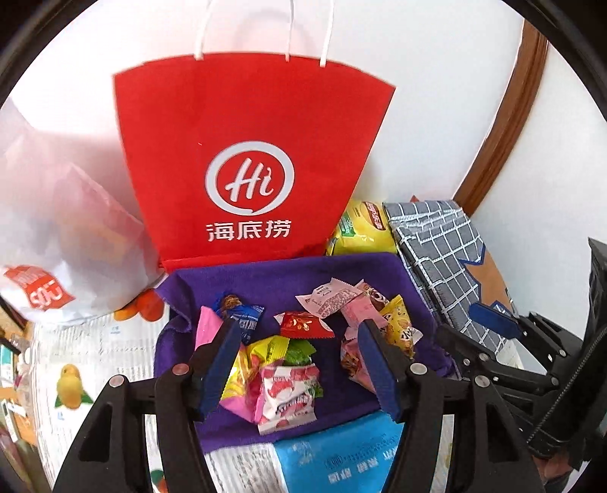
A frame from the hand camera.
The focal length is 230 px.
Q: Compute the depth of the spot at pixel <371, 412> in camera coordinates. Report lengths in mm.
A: ~203 mm
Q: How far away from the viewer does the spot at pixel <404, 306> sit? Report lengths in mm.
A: ~283 mm
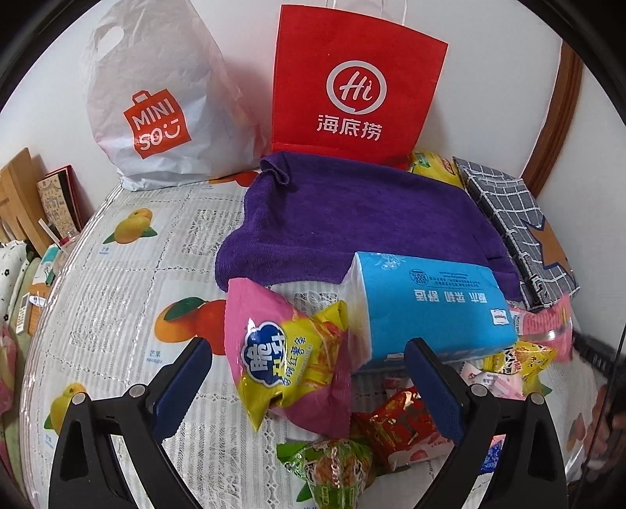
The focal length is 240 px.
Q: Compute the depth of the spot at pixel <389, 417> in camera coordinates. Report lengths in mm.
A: ~128 mm
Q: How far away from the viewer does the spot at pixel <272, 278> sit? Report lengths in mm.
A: ~217 mm
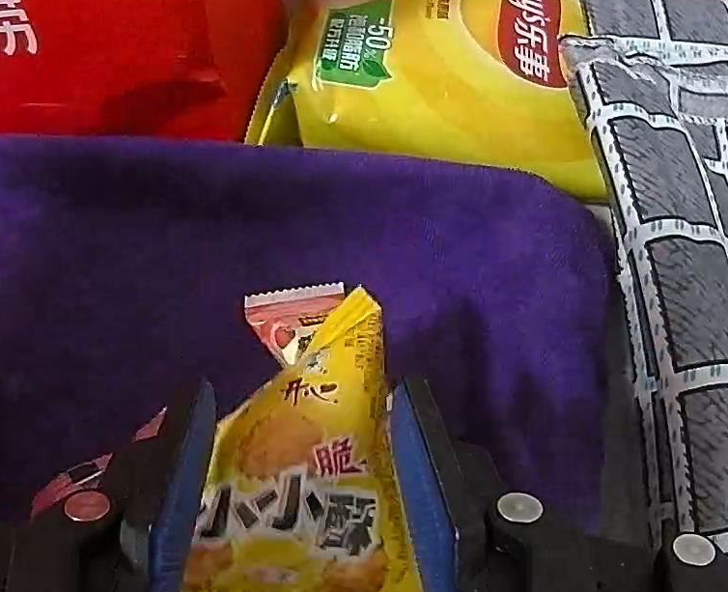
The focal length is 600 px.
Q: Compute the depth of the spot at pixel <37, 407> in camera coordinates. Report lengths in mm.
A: ~183 mm
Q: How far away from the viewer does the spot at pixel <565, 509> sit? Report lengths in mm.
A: ~138 mm
